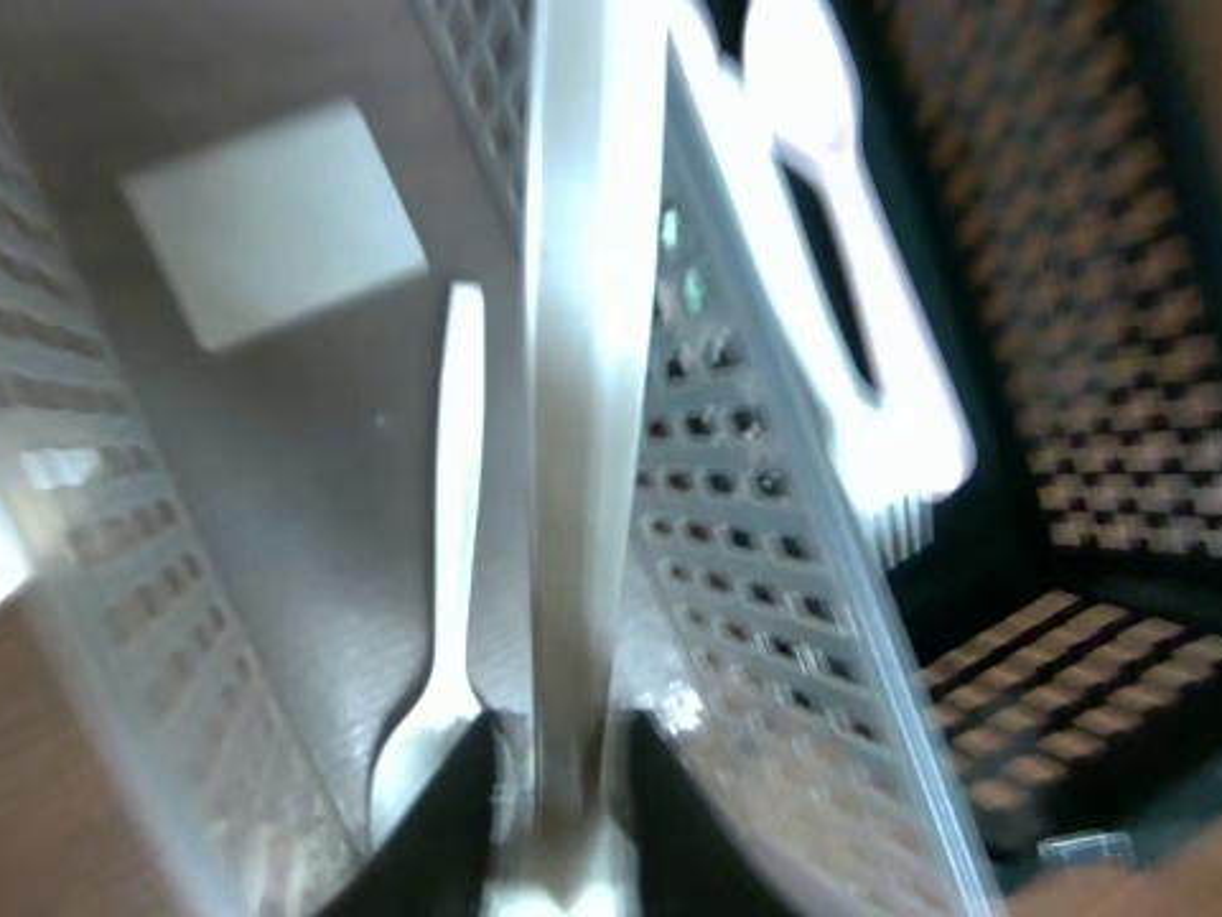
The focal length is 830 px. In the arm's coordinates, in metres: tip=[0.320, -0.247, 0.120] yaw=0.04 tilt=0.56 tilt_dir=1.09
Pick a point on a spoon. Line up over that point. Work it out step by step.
Spoon: at (436, 722)
Where the gripper would land: (406, 598)
Offset right in the picture ≈ 0.007 m
Offset up in the picture ≈ -0.030 m
Picture right, in the arm's axes = (cos(yaw), sin(yaw)) = (cos(0.04), sin(0.04)) = (0.999, 0.040)
Picture up, in the arm's axes = (-sin(yaw), cos(yaw)) = (-0.040, 0.999)
Move = offset right · picture right + offset up · picture up = 0.007 · (0.999, 0.040) + (-0.030) · (-0.040, 0.999) = (0.008, -0.030) m
New position = tip + move = (0.320, -0.247) + (0.008, -0.030) = (0.328, -0.277) m
Length of the move = √(0.008² + (-0.030)²) = 0.031 m
Lined up before moving (within 0.02 m)? 0.031 ≥ 0.02, so no
